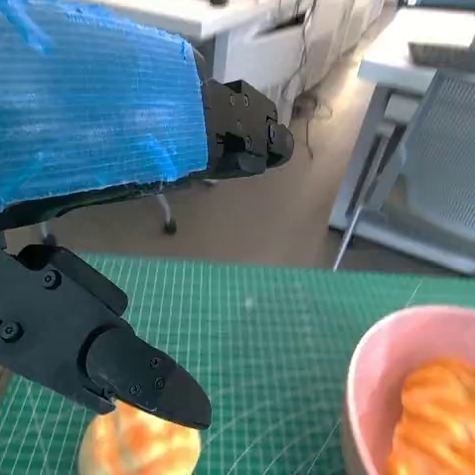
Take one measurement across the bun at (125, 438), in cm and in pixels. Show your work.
Physical size ~ 7.7 cm
Edges: (83, 438), (200, 438)
Apparent size = 200 - 83 = 117 px
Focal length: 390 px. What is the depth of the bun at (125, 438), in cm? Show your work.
Depth = focal length * physical size / apparent size = 390 * 7.7 / 117 = 25.7 cm
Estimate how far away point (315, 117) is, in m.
2.341
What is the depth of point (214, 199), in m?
1.589
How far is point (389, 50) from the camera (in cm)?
94.2
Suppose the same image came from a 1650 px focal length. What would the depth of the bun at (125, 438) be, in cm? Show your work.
Depth = focal length * physical size / apparent size = 1650 * 7.7 / 117 = 108.6 cm
